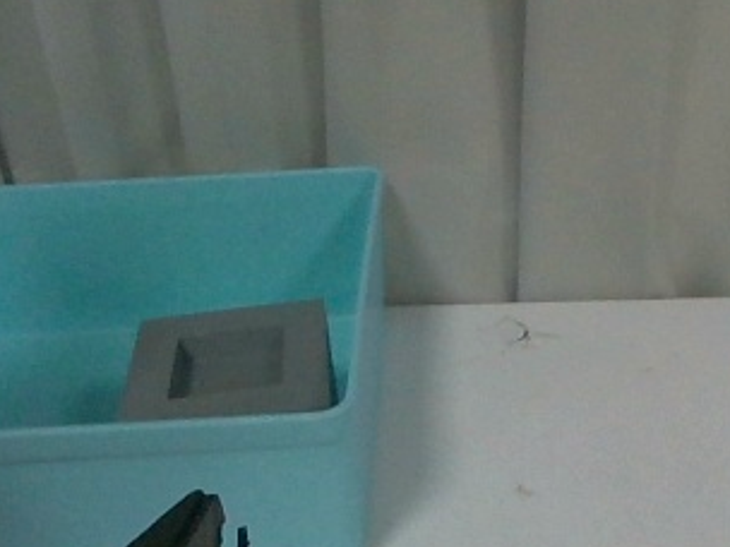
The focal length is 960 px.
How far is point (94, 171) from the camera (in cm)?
56.2
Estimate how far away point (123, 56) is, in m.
0.535
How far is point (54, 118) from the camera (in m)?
0.557
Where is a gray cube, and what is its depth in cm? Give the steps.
Pixel: (260, 358)
Opposite edges: (128, 374), (329, 353)
Apparent span = √((329 − 128)² + (374 − 353)²) = 202 px
Actual span ≈ 9.0 cm
Distance from the camera = focal length × actual span ÷ apparent span = 960 × 9.0 ÷ 202 = 42.8 cm
